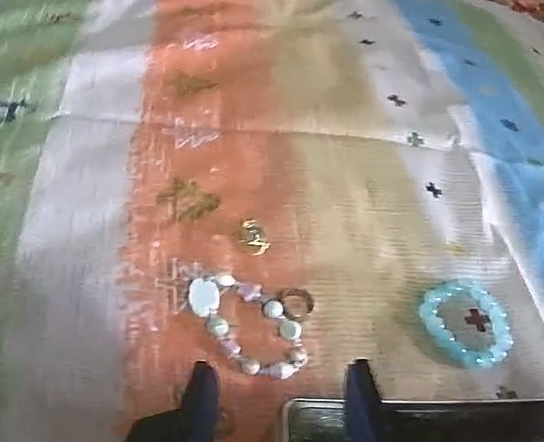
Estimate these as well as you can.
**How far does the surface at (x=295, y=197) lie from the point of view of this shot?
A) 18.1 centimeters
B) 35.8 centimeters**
B)

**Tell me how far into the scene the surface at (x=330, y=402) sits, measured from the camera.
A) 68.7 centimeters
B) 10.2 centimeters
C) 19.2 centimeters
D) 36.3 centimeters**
C)

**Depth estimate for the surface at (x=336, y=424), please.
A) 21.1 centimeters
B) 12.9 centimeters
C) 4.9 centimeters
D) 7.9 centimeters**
A)

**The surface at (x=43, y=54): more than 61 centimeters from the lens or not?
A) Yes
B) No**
B)

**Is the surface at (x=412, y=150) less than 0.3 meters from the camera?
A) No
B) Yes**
A)

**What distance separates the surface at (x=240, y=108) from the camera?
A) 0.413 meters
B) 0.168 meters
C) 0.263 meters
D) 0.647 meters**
A)

